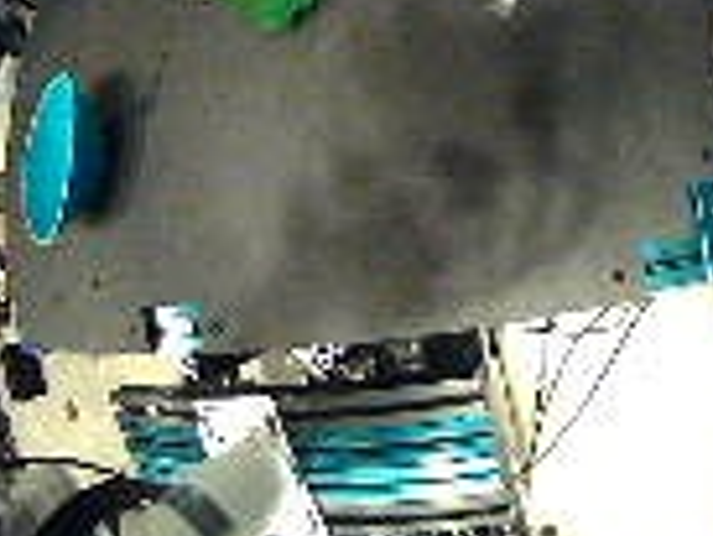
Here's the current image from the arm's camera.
Depth-wise, how much farther is the spot at pixel (346, 91) than the dark grey table at (486, 70)?
Answer:
2.0 in
Looking at this photo, what's the depth of the spot at pixel (694, 418)?
Answer:
37.3 in
How far would I have to move to get from the dark grey table at (486, 70) to the spot at pixel (382, 54) in a straight line?
Answer:
3.6 in
Estimate how far from the lens the spot at pixel (262, 101) is.
Answer:
14.6 in
What is the direct line distance between the spot at pixel (694, 418) and the spot at pixel (455, 288)?
Answer:
50.5 in
Report the depth difference of the spot at pixel (601, 408) with respect to the spot at pixel (455, 288).
Answer:
29.9 in
Depth reading at the spot at pixel (710, 268)?
Answer:
9.2 in
